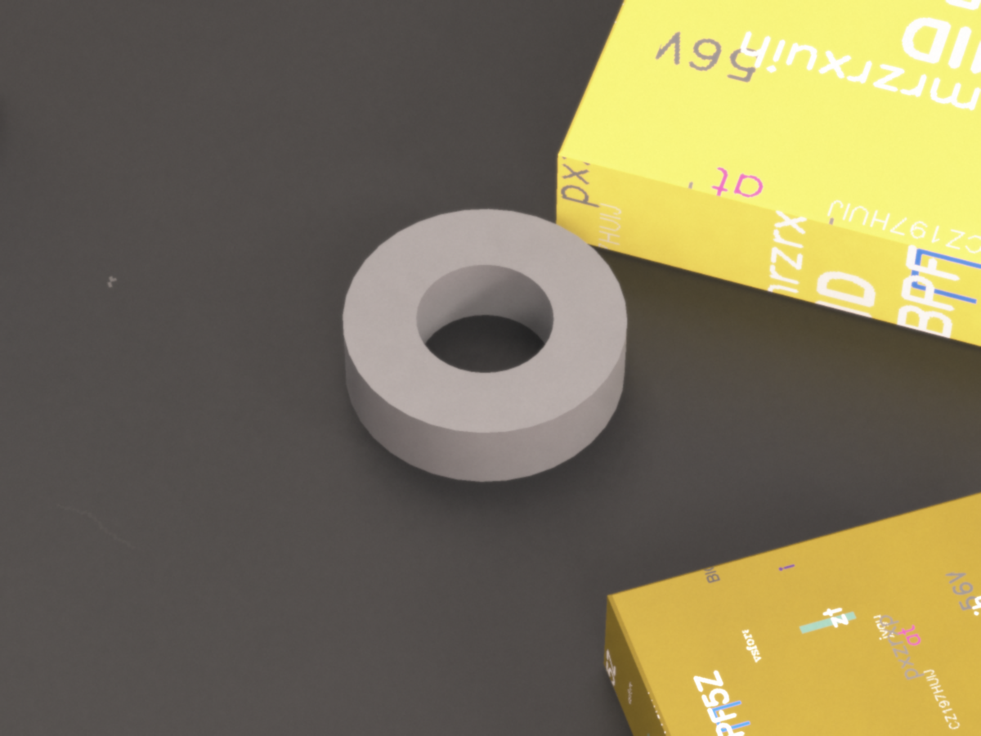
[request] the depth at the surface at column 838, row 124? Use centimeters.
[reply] 84.9
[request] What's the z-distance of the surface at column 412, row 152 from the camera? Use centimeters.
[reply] 88.5
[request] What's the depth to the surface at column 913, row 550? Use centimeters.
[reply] 77.7
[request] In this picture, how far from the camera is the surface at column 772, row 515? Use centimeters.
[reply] 81.8
